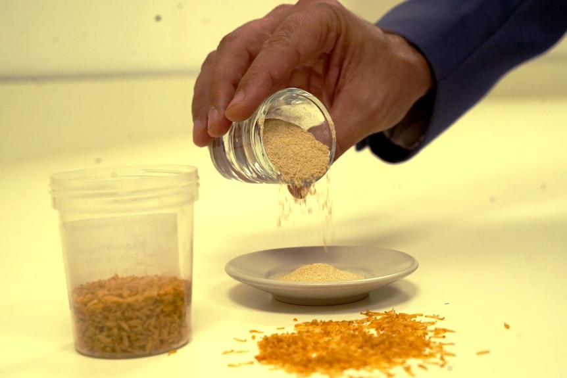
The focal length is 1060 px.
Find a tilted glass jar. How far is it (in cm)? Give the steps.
Location: (250, 137)
Opposite edges: (215, 167), (324, 106)
Size in the image = sqrt((324 - 215)^2 + (167 - 106)^2) = 125 px
Actual size ≈ 8.2 cm
Distance from the camera = focal length * actual size / size in the image = 1060 * 8.2 / 125 = 69.5 cm
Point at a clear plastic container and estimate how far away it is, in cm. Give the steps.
Location: (128, 256)
Opposite edges: (124, 166), (131, 357)
Size in the image = sqrt((131 - 124)^2 + (357 - 166)^2) = 191 px
Actual size ≈ 10.7 cm
Distance from the camera = focal length * actual size / size in the image = 1060 * 10.7 / 191 = 59.4 cm
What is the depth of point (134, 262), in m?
0.593
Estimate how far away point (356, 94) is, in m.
0.765
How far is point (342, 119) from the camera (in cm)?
75.7
